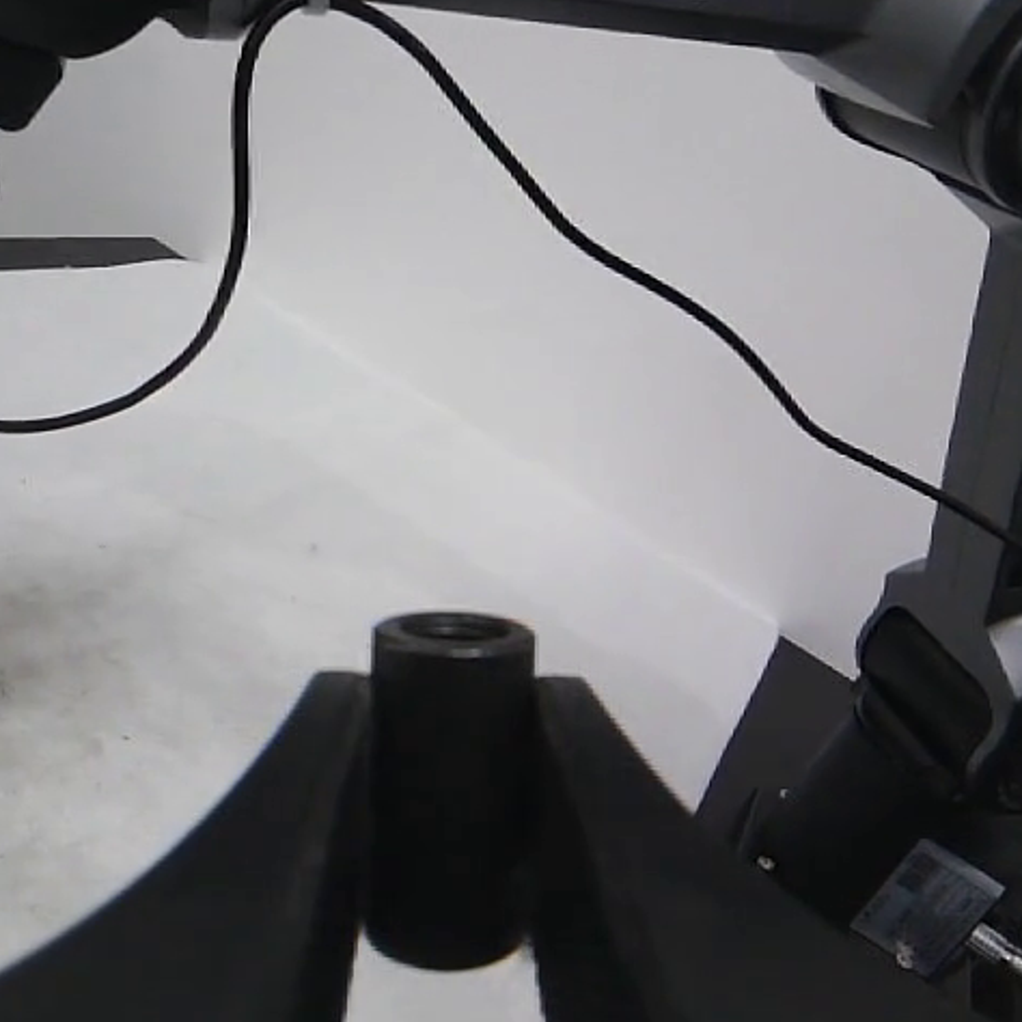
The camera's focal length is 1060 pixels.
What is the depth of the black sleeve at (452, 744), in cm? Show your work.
Actual size ≈ 3.6 cm
Edges: (449, 971), (455, 613)
Size in pixels = sqrt((455 - 449)^2 + (971 - 613)^2) = 358 px
Distance = focal length * actual size / size in pixels = 1060 * 3.6 / 358 = 10.7 cm
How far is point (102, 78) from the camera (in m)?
0.912
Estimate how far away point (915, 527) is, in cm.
72.3
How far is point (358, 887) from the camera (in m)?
0.107
